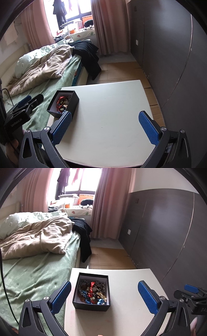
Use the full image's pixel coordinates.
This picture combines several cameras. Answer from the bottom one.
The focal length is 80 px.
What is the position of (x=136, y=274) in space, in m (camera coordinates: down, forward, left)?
(0.086, 0.384, -0.170)

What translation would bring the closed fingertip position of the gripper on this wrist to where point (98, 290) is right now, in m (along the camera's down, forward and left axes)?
(0.075, 0.123, 0.020)

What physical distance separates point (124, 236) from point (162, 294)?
1.420 metres

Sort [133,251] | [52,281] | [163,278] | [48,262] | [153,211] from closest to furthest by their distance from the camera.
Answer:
1. [52,281]
2. [48,262]
3. [163,278]
4. [153,211]
5. [133,251]

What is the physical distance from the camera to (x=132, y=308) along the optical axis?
233mm

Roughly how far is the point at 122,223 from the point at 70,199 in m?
1.660

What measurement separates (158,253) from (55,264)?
2.995 ft

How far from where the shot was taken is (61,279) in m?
0.289

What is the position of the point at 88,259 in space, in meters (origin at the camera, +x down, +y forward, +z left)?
(0.016, 1.148, 0.227)

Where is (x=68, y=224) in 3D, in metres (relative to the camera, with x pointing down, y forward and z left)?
(-0.328, 0.667, 0.345)

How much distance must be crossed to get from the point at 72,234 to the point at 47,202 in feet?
4.639

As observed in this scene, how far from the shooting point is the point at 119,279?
1.133 feet

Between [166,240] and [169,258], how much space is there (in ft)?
0.592

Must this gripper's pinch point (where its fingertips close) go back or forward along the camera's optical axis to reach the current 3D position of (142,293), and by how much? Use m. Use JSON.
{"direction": "back", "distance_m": 0.040}

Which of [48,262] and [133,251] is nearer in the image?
[48,262]

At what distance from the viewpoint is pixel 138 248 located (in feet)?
3.557

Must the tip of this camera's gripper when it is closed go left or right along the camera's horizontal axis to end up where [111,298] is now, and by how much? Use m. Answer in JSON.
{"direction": "right", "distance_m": 0.028}

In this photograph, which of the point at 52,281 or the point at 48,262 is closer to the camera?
the point at 52,281

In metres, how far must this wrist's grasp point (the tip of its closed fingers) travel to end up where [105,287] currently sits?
0.157

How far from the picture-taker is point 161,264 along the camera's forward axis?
0.657m

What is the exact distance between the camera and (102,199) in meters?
1.203

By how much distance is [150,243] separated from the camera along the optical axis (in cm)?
84.2

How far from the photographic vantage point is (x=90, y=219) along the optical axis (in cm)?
149.5

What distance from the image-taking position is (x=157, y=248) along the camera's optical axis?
72.9 centimetres

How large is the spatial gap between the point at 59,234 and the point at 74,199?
1961 millimetres

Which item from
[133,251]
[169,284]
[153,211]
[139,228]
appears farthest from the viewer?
[133,251]

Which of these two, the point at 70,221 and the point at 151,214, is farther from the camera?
the point at 151,214
